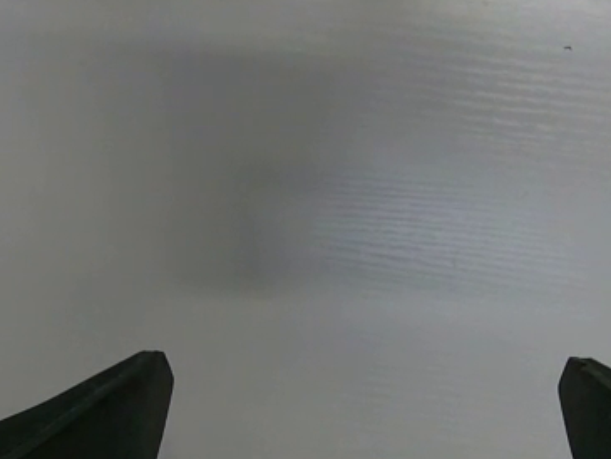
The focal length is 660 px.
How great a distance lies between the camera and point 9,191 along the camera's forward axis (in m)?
0.28

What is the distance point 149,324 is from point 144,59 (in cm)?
11.3

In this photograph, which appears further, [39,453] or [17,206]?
[17,206]

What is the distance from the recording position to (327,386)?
0.30 m

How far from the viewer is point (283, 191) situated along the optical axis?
265 mm

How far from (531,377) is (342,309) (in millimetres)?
94

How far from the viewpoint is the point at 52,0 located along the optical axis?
0.803 ft

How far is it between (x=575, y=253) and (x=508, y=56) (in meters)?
0.09

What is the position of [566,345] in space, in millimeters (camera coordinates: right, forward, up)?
(117, 281, -52)

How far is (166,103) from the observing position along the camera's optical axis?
255mm

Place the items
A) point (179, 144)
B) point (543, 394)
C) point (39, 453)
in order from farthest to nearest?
point (543, 394)
point (179, 144)
point (39, 453)

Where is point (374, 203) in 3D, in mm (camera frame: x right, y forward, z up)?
(28, 263, 10)

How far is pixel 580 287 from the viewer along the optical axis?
26.9 cm

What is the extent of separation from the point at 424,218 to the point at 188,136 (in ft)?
0.32

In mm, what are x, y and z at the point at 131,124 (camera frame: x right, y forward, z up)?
(-65, 260, 39)

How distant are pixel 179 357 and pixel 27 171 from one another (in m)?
0.10

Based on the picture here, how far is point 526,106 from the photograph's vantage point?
24.2 centimetres

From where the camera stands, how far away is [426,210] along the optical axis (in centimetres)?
26.2

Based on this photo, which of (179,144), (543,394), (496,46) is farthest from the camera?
(543,394)

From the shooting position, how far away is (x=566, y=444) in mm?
303

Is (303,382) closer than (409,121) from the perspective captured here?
No

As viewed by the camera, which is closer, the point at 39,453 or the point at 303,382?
the point at 39,453

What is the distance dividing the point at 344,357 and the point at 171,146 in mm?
117
